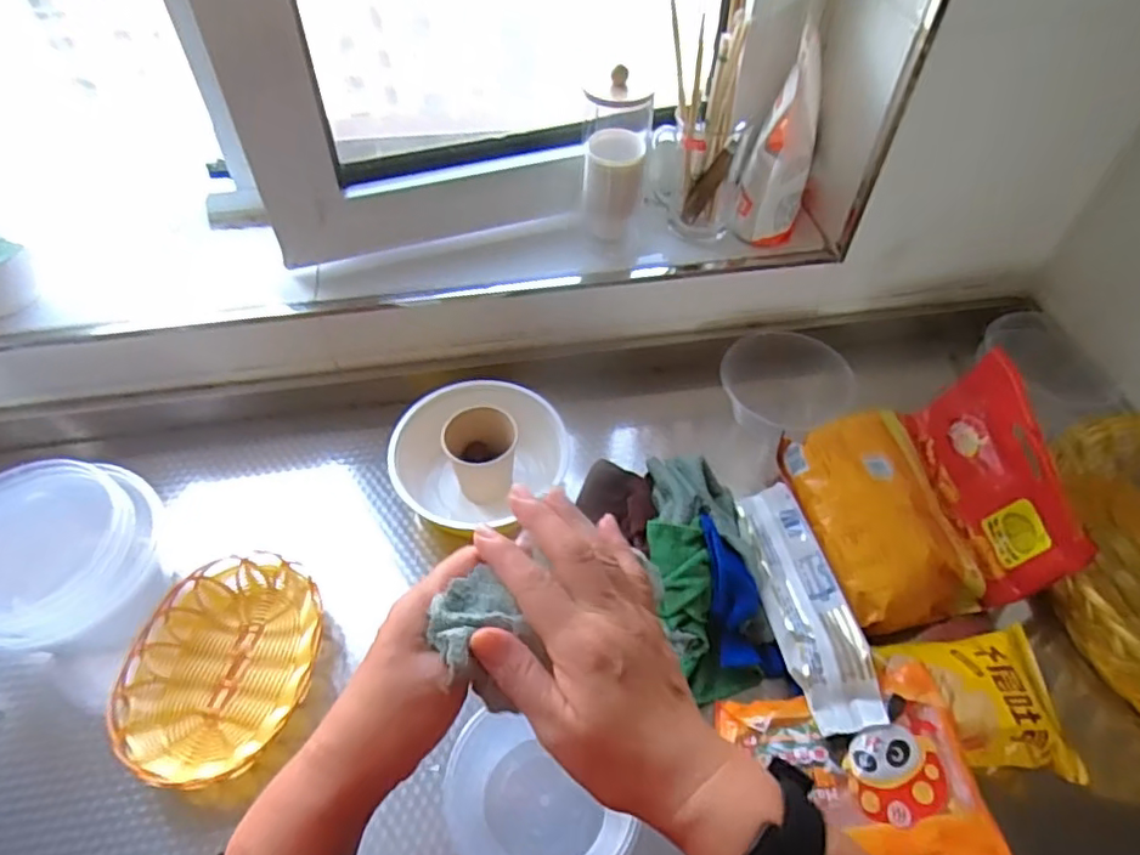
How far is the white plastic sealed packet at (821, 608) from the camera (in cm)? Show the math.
Endpoints: (748, 495), (866, 729)
True size ~ 22.6 cm
Size in pixels = sqrt((866 - 748)**2 + (729 - 495)**2) = 262 px
Focal length ~ 700 px
Depth = focal length * true size / size in pixels = 700 * 22.6 / 262 = 60.4 cm
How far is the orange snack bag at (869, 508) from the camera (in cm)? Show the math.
Endpoints: (827, 422), (933, 624)
True size ~ 21.6 cm
Size in pixels = sqrt((933 - 827)**2 + (624 - 422)**2) = 228 px
Depth = focal length * true size / size in pixels = 700 * 21.6 / 228 = 66.3 cm
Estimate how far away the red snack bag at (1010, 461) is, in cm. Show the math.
Endpoints: (957, 378), (1049, 587)
True size ~ 21.3 cm
Size in pixels = sqrt((1049 - 957)**2 + (587 - 378)**2) = 228 px
Depth = focal length * true size / size in pixels = 700 * 21.3 / 228 = 65.4 cm
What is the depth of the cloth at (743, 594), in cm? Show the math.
Endpoints: (700, 515), (768, 679)
True size ~ 15.6 cm
Size in pixels = sqrt((768 - 700)**2 + (679 - 515)**2) = 178 px
Depth = focal length * true size / size in pixels = 700 * 15.6 / 178 = 61.3 cm
